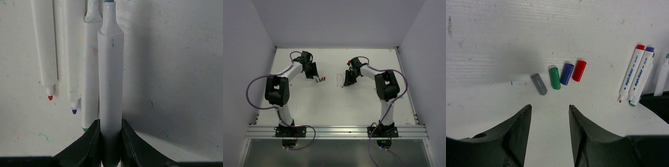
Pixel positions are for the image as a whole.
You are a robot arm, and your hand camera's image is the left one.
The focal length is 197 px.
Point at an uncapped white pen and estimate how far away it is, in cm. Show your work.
Location: (110, 55)
Opposite edges: (98, 77), (122, 77)
Span in pixels = 122 - 98 = 24 px
True span ≈ 1.2 cm
Depth = focal length * true span / span in pixels = 197 * 1.2 / 24 = 9.8 cm
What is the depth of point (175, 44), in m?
0.101
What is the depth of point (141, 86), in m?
0.124
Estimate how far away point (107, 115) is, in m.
0.106
